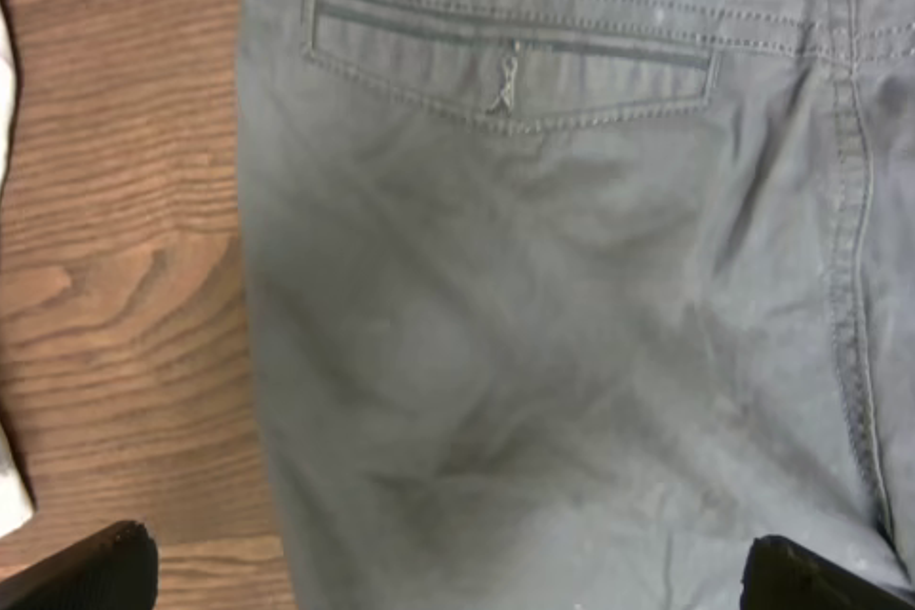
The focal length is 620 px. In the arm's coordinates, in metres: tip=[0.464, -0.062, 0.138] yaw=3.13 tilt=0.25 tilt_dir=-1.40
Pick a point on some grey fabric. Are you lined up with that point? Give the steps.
Grey fabric: pixel (651, 230)
Going straight down, the gripper lands at: (468, 348)
Gap right in the image ≈ 0.065 m
Gap up in the image ≈ 0.045 m
Image right, in the arm's axes = (cos(yaw), sin(yaw)) = (cos(3.13), sin(3.13)) = (-1.000, 0.012)
Image up, in the arm's axes = (-sin(yaw), cos(yaw)) = (-0.012, -1.000)
Move = gap right × image right + gap up × image up = 0.065 × (-1.000, 0.012) + 0.045 × (-0.012, -1.000) = (-0.066, -0.044) m
New position = tip + move = (0.464, -0.062) + (-0.066, -0.044) = (0.398, -0.106) m
Distance to move = √((-0.066)² + (-0.044)²) = 0.079 m
Lined up (within 0.02 m)? 0.079 ≥ 0.02, so no
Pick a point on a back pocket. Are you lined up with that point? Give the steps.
Back pocket: pixel (508, 75)
Going straight down, the gripper lands at: (468, 348)
Gap right in the image ≈ 0.013 m
Gap up in the image ≈ 0.098 m
Image right, in the arm's axes = (cos(yaw), sin(yaw)) = (cos(3.13), sin(3.13)) = (-1.000, 0.012)
Image up, in the arm's axes = (-sin(yaw), cos(yaw)) = (-0.012, -1.000)
Move = gap right × image right + gap up × image up = 0.013 × (-1.000, 0.012) + 0.098 × (-0.012, -1.000) = (-0.014, -0.098) m
New position = tip + move = (0.464, -0.062) + (-0.014, -0.098) = (0.450, -0.160) m
Distance to move = √((-0.014)² + (-0.098)²) = 0.099 m
Lined up (within 0.02 m)? 0.099 ≥ 0.02, so no
